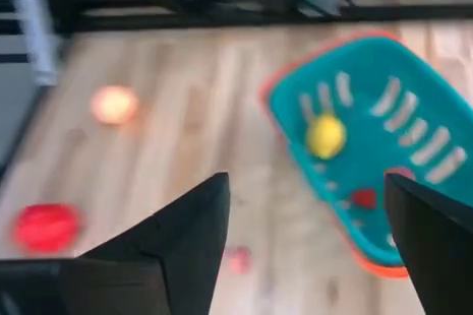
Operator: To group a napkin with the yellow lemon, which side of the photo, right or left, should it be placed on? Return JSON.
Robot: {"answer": "right"}
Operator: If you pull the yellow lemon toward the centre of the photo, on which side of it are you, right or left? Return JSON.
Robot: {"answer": "left"}
